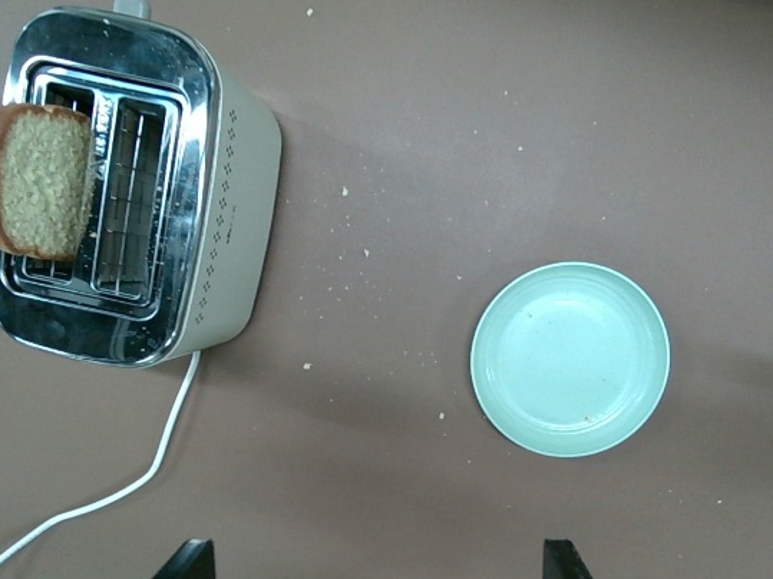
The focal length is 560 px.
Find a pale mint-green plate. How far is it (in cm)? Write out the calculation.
Pixel: (570, 363)
Endpoints: (471, 359), (669, 359)
Size in the image = 669 − 471 = 198 px
Physical size ≈ 19.9 cm
Distance from the camera = focal length × physical size ÷ size in the image = 560 × 19.9 ÷ 198 = 56.3 cm
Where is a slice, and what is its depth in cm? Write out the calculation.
Pixel: (30, 164)
Endpoints: (31, 105), (31, 255)
Size in the image = 255 − 105 = 150 px
Physical size ≈ 9.9 cm
Distance from the camera = focal length × physical size ÷ size in the image = 560 × 9.9 ÷ 150 = 37.0 cm
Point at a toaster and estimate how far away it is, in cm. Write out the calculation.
Pixel: (158, 285)
Endpoints: (119, 366), (151, 22)
Size in the image = √((151 − 119)² + (366 − 22)²) = 345 px
Physical size ≈ 24.3 cm
Distance from the camera = focal length × physical size ÷ size in the image = 560 × 24.3 ÷ 345 = 39.4 cm
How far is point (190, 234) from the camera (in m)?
0.396
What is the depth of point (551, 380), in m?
0.573
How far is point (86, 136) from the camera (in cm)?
39.9
